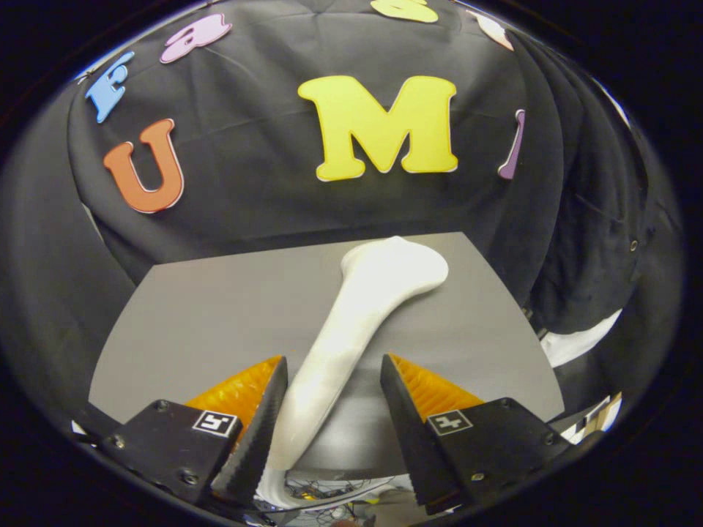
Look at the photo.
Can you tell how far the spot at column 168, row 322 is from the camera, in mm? Around 204 millimetres.
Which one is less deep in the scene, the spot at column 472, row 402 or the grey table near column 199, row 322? The spot at column 472, row 402.
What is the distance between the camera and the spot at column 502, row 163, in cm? Roughly 50 centimetres from the viewpoint.
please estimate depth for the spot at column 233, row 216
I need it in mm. 609 millimetres or so.
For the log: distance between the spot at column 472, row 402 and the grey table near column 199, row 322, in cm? That's roughly 26 centimetres.
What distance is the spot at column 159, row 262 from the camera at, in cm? I'd say 66 centimetres.
